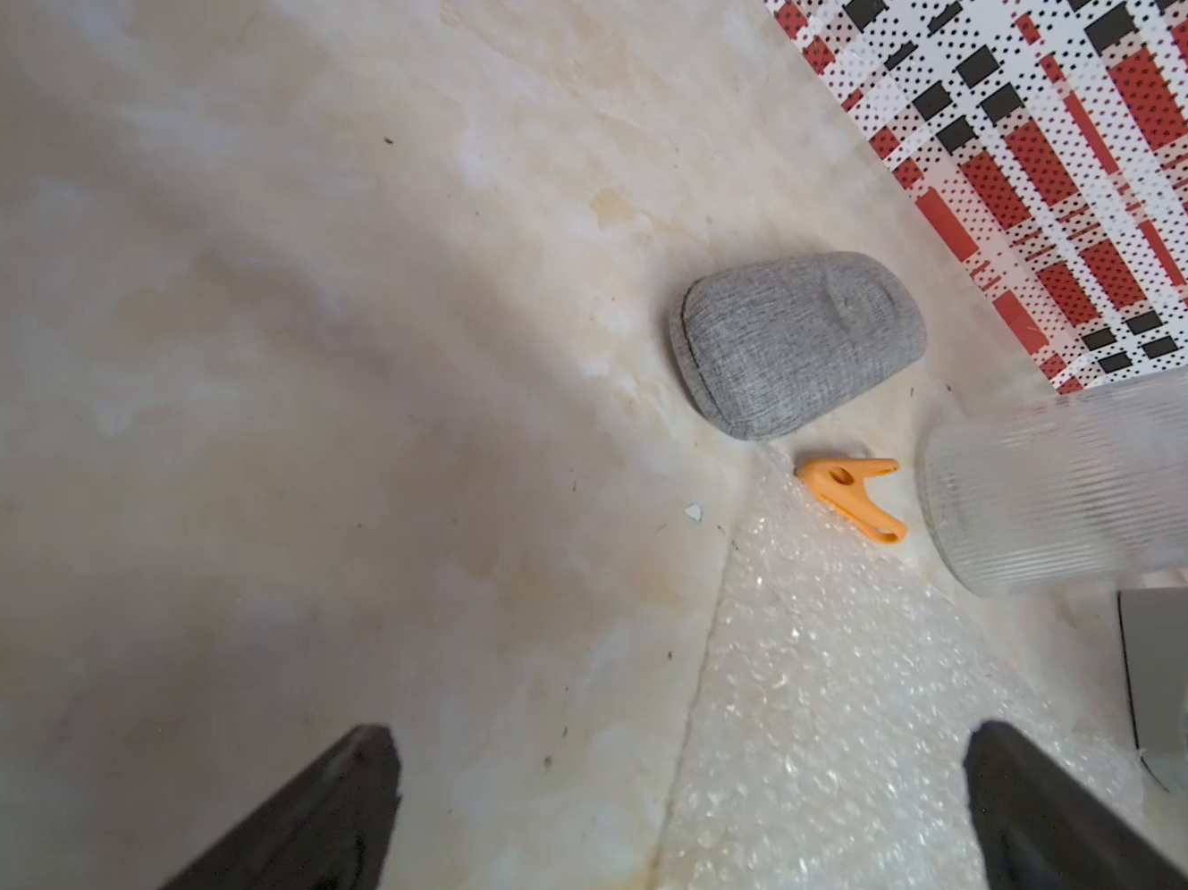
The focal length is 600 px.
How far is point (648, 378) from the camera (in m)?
0.212
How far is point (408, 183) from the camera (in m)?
0.176
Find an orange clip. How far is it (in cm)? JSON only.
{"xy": [832, 479], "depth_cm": 25.0}
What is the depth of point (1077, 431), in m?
0.261
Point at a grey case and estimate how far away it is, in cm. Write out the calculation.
Pixel: (790, 334)
Endpoints: (756, 265), (834, 407)
Apparent size = √((834 - 756)² + (407 - 265)²) = 162 px
Actual size ≈ 5.6 cm
Distance = focal length × actual size / apparent size = 600 × 5.6 / 162 = 20.7 cm
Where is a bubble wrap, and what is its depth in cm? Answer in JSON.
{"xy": [821, 848], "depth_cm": 19.3}
